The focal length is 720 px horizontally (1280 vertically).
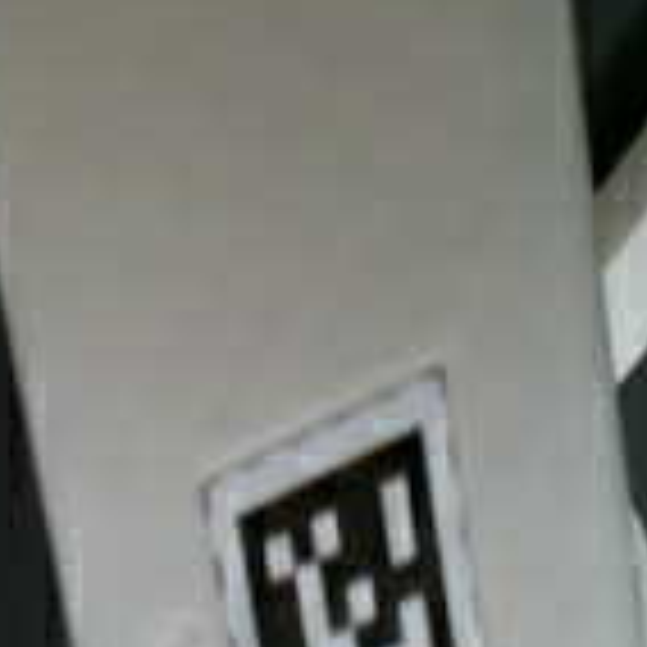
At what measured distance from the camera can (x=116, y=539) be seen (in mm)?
79

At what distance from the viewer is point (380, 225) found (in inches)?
2.93

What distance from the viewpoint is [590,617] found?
0.080m

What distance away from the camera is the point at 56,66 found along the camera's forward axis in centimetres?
7.3

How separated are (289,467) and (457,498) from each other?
0.060 ft

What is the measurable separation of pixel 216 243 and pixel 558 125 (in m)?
0.035

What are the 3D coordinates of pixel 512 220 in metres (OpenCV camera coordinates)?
(0.019, -0.006, 0.074)

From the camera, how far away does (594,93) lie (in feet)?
0.770

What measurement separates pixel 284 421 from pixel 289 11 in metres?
0.024

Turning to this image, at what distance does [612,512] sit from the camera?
3.09 inches

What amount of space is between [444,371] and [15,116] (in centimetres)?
4.7

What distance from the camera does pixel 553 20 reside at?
7.2 cm

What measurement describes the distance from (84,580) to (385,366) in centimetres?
3.6

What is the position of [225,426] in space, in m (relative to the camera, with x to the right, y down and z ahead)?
(-0.011, 0.006, 0.077)

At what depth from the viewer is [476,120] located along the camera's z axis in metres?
0.073

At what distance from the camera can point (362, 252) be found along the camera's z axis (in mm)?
75

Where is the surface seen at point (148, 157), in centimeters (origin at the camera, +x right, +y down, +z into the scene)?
(-1.8, -1.0, 7.4)

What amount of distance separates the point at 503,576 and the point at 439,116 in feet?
0.096
